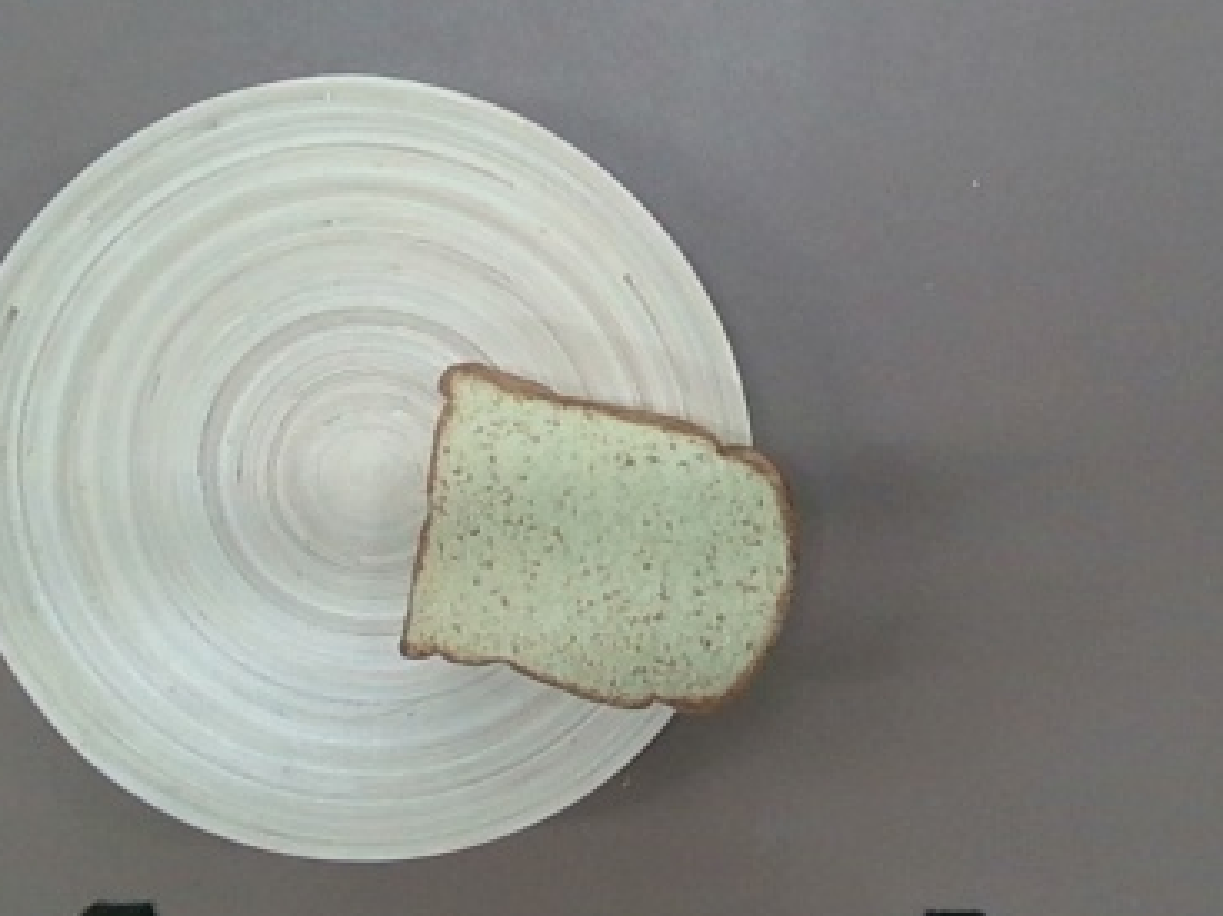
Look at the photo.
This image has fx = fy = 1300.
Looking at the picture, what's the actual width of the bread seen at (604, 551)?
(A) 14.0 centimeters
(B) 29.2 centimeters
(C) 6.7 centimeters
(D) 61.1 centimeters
A
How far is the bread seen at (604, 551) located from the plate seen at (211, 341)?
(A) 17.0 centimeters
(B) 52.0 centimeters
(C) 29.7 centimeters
A
